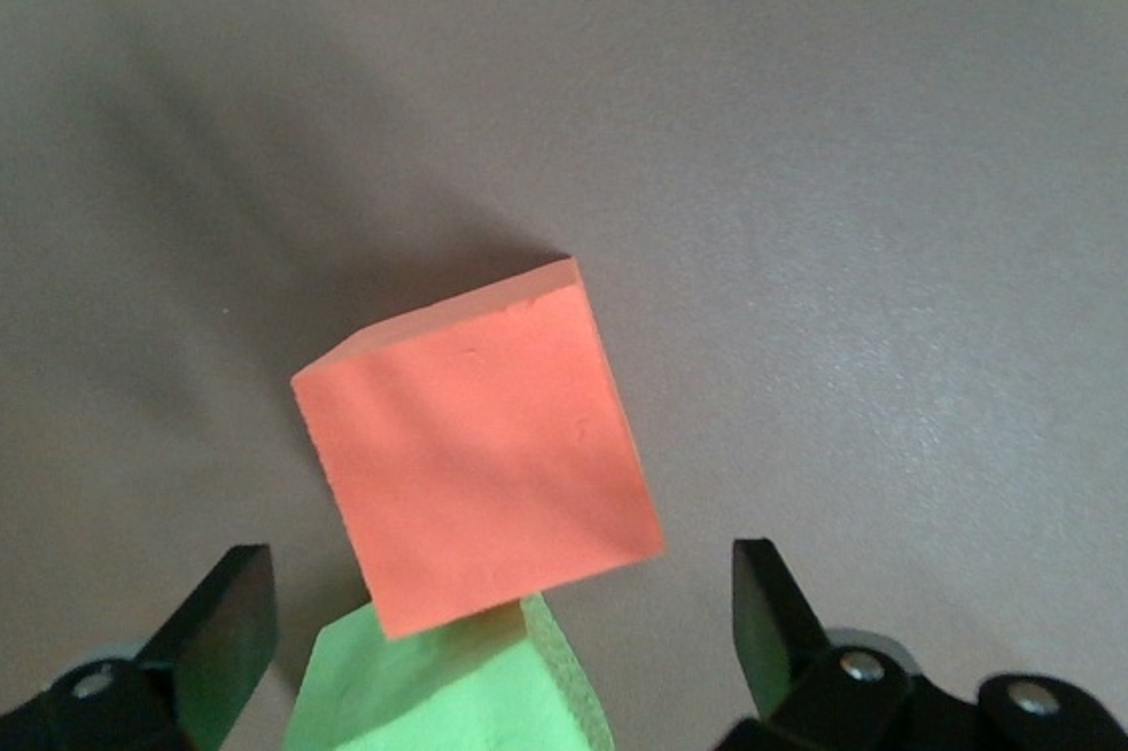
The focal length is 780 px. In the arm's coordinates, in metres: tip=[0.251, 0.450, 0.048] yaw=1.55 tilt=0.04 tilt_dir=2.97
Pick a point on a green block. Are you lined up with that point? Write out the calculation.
Green block: pixel (452, 683)
Spot straight below the gripper: (505, 554)
Offset right in the picture ≈ -0.011 m
Offset up in the picture ≈ -0.025 m
Picture right, in the arm's axes = (cos(yaw), sin(yaw)) = (cos(1.55), sin(1.55)) = (0.021, 1.000)
Picture up, in the arm's axes = (-sin(yaw), cos(yaw)) = (-1.000, 0.021)
Move = offset right × picture right + offset up × picture up = -0.011 × (0.021, 1.000) + (-0.025) × (-1.000, 0.021) = (0.025, -0.012) m
New position = tip + move = (0.251, 0.450) + (0.025, -0.012) = (0.276, 0.438) m
Length of the move = √(0.025² + (-0.012)²) = 0.028 m
Lined up (within 0.02 m)? 0.028 ≥ 0.02, so no
